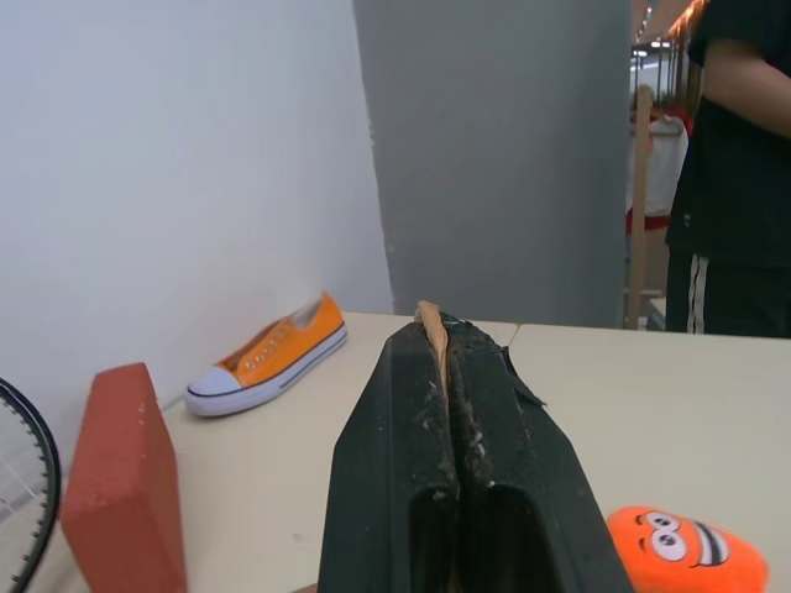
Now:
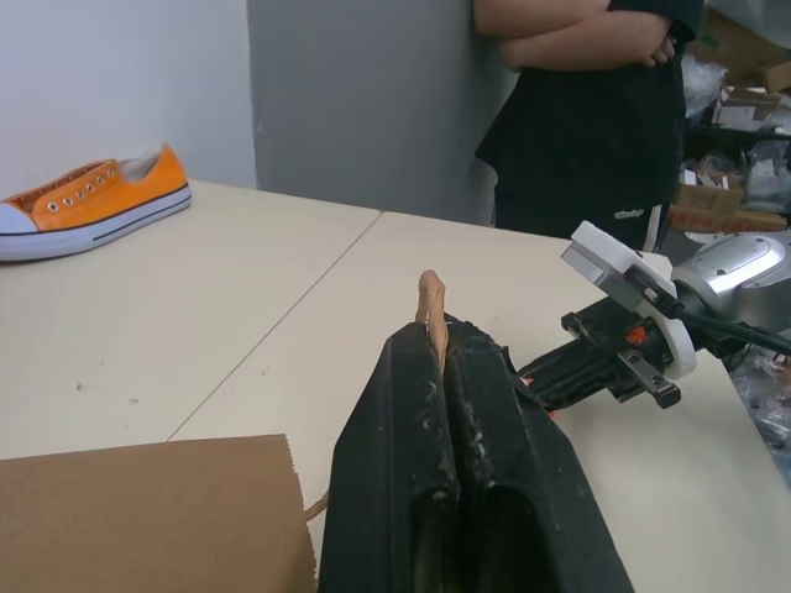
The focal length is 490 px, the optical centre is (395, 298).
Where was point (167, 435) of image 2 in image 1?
hidden
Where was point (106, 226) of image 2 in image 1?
[288, 374]
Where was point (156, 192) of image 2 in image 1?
[321, 335]
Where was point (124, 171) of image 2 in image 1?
[294, 320]
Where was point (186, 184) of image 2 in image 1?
[342, 323]
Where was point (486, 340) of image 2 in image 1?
on the gripper
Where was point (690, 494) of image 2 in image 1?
out of view
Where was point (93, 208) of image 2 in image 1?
[277, 360]
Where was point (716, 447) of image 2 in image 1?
out of view
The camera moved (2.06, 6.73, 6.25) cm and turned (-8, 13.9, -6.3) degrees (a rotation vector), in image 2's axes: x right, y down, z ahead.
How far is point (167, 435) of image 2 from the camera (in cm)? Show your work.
Match in image 1: hidden, so can't triangulate
Depth ≈ 30.8 cm
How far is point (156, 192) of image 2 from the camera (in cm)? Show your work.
Match in image 1: (321, 335)
Lens distortion: small
With the camera's turn undone = (321, 335) rotated by (8, -13.9, 6.3) degrees = (192, 251)
Parallax in y = 251 - 192 = 59 px
Pixels from centre = 251 - 298 = -47 px
Depth = (focal length × move down - pixels from centre × move ahead) / parallax = (490 × 6.73 - (-47) × 6.25) / 59 = (3297.7 - (-293.75)) / 59 = 3591.45 / 59 = 60.9 cm
